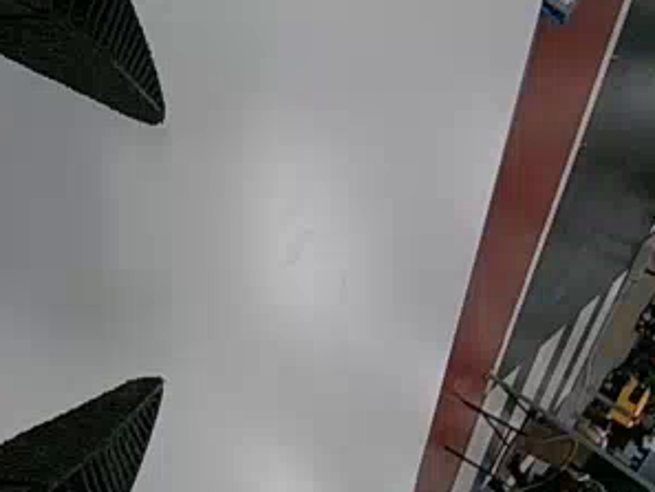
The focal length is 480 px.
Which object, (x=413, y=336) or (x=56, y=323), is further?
(x=413, y=336)

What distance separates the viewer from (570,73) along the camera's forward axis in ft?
7.789

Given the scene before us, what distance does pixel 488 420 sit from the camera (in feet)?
11.841

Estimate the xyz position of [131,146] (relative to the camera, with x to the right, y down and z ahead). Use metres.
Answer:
(-0.092, -0.047, 0.231)

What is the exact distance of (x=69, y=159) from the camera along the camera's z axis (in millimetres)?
216

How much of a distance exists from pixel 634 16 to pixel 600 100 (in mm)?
471

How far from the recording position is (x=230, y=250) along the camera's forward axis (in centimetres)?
30.0

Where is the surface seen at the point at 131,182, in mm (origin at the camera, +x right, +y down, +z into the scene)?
(-95, -31, 239)

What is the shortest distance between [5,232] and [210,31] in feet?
0.421

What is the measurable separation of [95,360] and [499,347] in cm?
364.2

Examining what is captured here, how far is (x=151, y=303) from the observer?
0.911ft

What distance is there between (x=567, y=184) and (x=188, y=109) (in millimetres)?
3275

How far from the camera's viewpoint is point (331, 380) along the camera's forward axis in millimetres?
451

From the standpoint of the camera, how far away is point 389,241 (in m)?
0.413

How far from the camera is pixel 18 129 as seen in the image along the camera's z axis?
0.199 meters

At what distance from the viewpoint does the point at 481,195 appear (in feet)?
1.609

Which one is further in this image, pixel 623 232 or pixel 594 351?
pixel 594 351

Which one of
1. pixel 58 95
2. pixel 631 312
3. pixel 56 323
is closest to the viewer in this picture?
pixel 58 95

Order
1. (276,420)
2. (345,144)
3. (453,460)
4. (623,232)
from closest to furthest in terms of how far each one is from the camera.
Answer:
(345,144), (276,420), (453,460), (623,232)

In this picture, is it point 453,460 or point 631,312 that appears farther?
point 631,312

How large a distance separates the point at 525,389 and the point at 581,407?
346.5 cm

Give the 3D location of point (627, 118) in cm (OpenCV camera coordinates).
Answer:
(215.3, -92.0, 327.8)

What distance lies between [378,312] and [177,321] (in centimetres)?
21.2
